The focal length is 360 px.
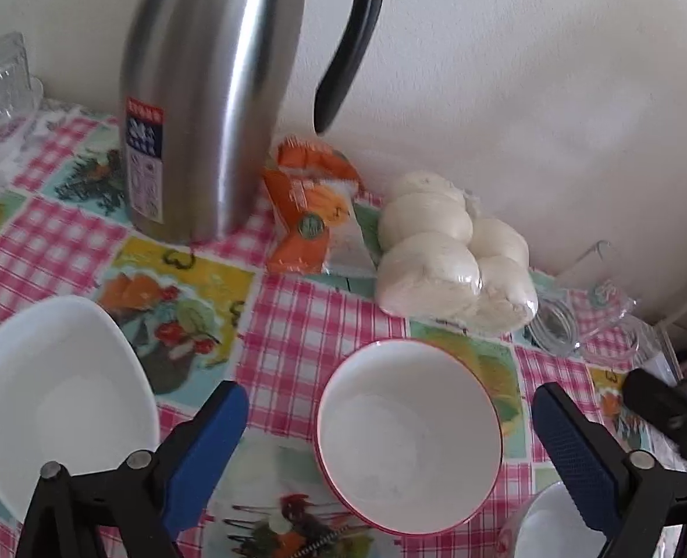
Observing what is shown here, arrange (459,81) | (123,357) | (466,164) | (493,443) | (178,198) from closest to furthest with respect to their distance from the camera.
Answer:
(123,357), (493,443), (178,198), (459,81), (466,164)

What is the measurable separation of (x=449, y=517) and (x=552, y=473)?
0.163 metres

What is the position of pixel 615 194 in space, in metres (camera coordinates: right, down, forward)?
(0.355, -0.116, 0.361)

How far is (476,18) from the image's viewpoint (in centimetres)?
25.3

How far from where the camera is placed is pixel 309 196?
28.3cm

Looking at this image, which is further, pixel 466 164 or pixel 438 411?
pixel 466 164

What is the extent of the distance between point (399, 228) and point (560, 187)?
0.250 meters

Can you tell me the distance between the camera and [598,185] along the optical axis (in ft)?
1.179

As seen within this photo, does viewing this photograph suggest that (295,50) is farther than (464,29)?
No

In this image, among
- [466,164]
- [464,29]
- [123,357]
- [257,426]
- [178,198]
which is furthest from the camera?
[466,164]

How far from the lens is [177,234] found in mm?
262

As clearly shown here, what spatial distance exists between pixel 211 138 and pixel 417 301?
19.2 cm

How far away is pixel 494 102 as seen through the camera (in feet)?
1.033

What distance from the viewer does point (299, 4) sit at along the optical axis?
0.586 feet

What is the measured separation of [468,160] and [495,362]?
0.742ft

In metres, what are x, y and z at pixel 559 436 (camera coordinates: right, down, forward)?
(0.059, 0.044, 0.078)

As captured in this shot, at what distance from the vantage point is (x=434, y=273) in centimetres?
24.9

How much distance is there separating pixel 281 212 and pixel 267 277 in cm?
5.4

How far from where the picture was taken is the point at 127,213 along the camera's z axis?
26.7cm

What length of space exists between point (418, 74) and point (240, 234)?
23.0 cm

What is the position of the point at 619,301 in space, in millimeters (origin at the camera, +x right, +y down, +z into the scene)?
(262, 21, 267)

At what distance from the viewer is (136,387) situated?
0.466 ft
